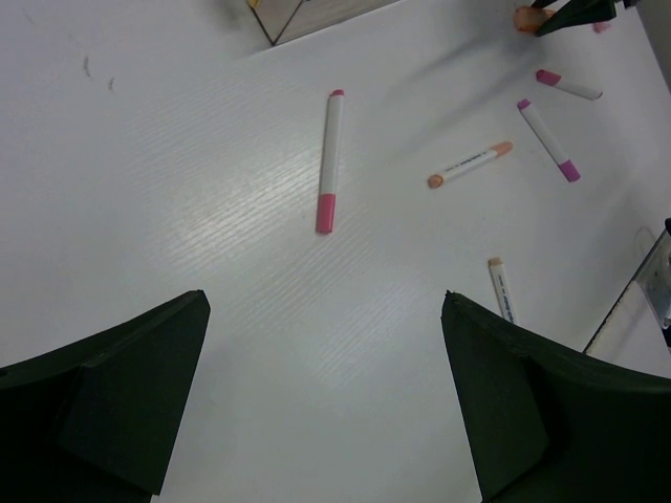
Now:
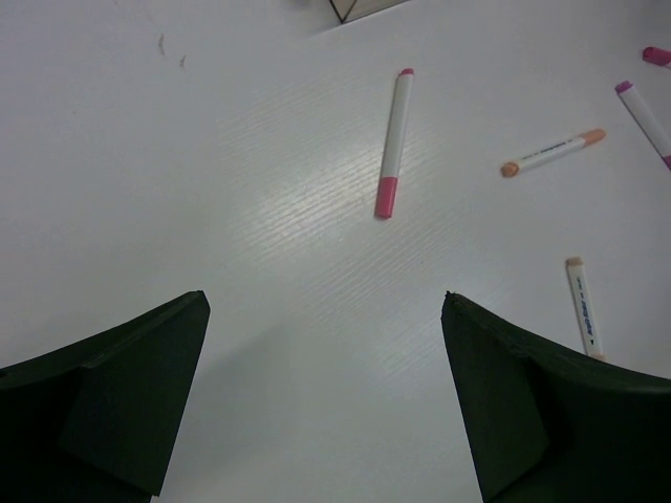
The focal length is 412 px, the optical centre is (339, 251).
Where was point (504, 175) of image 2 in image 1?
[431, 187]
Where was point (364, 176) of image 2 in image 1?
[303, 194]
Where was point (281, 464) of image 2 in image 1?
[241, 486]
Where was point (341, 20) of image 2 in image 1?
[272, 42]
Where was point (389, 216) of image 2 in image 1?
[330, 231]
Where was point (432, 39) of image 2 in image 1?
[358, 61]
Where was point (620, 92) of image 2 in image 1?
[521, 109]
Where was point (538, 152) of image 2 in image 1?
[458, 164]
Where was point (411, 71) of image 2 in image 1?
[341, 92]
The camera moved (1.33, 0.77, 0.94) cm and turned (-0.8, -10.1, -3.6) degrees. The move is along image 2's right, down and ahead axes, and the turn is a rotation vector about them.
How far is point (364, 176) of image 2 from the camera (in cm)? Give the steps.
Match in image 1: (303, 194)
Lens distortion: small
With the camera's turn undone = (303, 194) rotated by (0.8, 10.1, 3.6) degrees = (380, 188)
Parallax in x = 380 - 364 = 16 px
Pixels from centre = 380 - 339 = 41 px
Depth = (focal length * move right - pixels from centre * move ahead) / parallax = (412 * 1.33 - 41 * 0.94) / 16 = (547.96 - 38.54) / 16 = 509.42 / 16 = 31.8 cm
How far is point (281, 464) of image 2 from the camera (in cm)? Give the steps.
Match in image 1: (241, 486)
Lens distortion: small
With the camera's turn undone = (241, 486) rotated by (0.8, 10.1, 3.6) degrees = (302, 468)
Parallax in x = 302 - 281 = 21 px
Pixels from centre = 302 - 339 = -37 px
Depth = (focal length * move right - pixels from centre * move ahead) / parallax = (412 * 1.33 - (-37) * 0.94) / 21 = (547.96 - (-34.78)) / 21 = 582.74 / 21 = 27.7 cm
